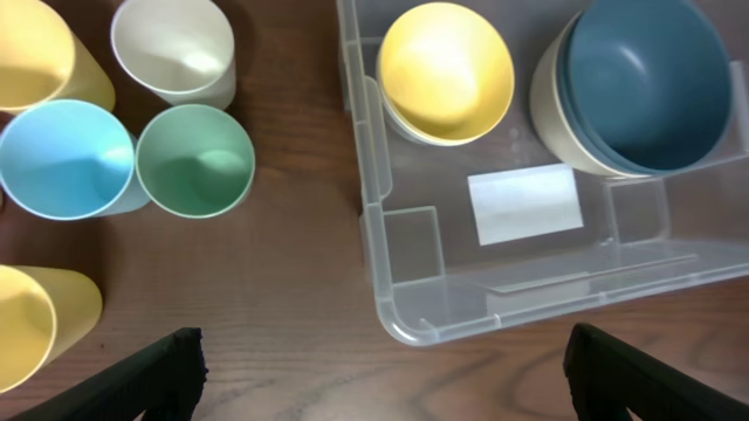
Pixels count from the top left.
- Which way, up or down in the image, would the white cup at pixel (172, 36) have to slide to end up at the pale green cup at pixel (196, 152)?
Options: down | up
- down
- Imagine someone sliding the yellow cup at pixel (50, 297) over to the white cup at pixel (172, 36). Right or left, in the image?
Options: right | left
- right
- Up or down in the image: which way must the yellow cup at pixel (50, 297) move to reach the light blue cup at pixel (68, 179)?
Options: up | down
- up
- In the frame, are the gripper jaws left or right of the pale green cup at pixel (196, 152)?
Options: left | right
- right
- In the wrist camera image, does the pale green cup at pixel (196, 152) need to be moved right or left to be at the light blue cup at pixel (68, 179)?
Options: right | left
- left
